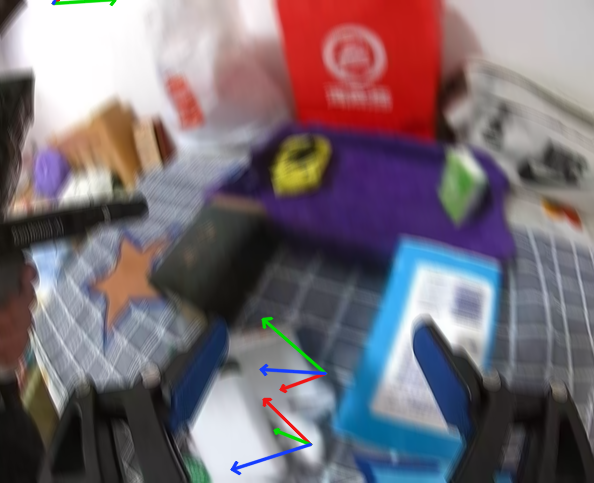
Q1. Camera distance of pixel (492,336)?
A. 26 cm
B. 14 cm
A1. B

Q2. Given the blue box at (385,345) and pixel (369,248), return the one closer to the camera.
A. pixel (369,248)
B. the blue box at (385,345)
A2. B

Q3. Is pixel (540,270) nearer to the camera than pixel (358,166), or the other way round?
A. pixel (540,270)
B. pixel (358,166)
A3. A

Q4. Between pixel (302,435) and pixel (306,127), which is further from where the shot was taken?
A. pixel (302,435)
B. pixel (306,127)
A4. B

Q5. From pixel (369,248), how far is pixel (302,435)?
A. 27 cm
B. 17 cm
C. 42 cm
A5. B

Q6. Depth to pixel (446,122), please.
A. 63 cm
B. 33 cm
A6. B

